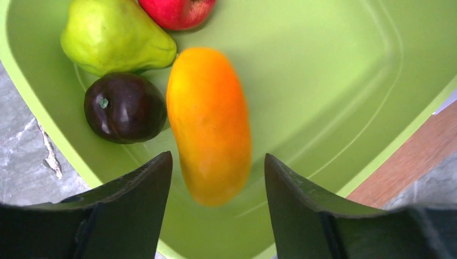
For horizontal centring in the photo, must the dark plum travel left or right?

Right

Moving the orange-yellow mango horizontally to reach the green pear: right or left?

Left

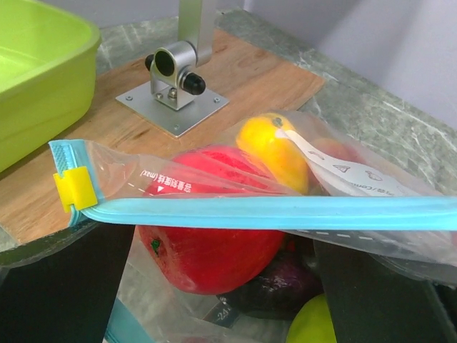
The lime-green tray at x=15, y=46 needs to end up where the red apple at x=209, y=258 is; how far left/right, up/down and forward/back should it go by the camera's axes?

26.3 cm to the right, 19.7 cm down, 24.2 cm back

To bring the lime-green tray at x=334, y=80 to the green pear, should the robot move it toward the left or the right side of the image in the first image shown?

Left

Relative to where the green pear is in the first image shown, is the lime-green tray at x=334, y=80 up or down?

Down

